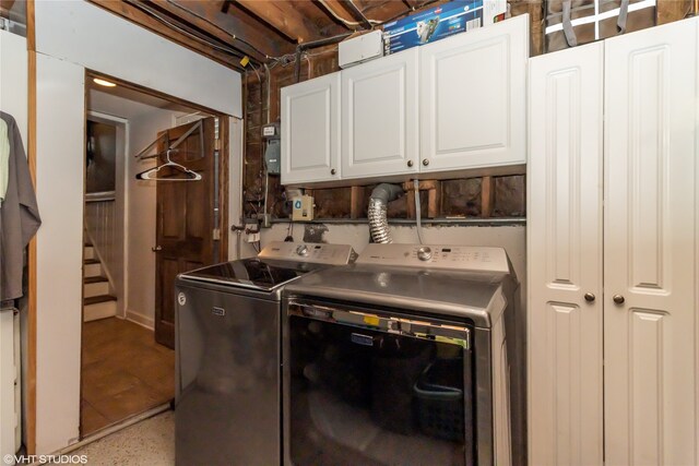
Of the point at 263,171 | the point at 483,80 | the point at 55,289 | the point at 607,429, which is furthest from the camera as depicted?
the point at 263,171

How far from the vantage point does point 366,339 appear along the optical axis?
114 cm

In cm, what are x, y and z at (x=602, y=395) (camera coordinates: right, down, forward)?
(91, 58, 116)

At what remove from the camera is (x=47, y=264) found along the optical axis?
5.48ft

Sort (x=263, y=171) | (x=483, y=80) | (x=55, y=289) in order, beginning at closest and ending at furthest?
1. (x=483, y=80)
2. (x=55, y=289)
3. (x=263, y=171)

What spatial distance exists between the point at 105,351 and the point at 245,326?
259cm

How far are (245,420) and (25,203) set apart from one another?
4.80 feet

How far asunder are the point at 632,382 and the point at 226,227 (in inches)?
98.3

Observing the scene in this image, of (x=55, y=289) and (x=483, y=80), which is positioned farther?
(x=55, y=289)

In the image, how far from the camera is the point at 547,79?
1258 mm

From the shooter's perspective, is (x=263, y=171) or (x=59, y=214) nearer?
(x=59, y=214)

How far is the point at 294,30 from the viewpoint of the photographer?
7.23 feet

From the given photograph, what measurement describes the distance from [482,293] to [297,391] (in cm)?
81

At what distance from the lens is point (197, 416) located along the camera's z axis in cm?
155

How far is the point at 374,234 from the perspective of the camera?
1.83m

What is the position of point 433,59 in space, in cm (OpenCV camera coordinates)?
(40, -83, 155)

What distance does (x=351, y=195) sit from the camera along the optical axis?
2133 mm

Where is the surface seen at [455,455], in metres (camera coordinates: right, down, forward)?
(0.33, 0.69, 1.01)

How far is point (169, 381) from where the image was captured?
252 centimetres

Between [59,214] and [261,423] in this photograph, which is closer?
[261,423]

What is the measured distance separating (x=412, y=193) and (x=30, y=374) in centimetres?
219

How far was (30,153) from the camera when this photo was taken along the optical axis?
160cm

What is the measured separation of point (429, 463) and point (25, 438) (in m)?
2.02
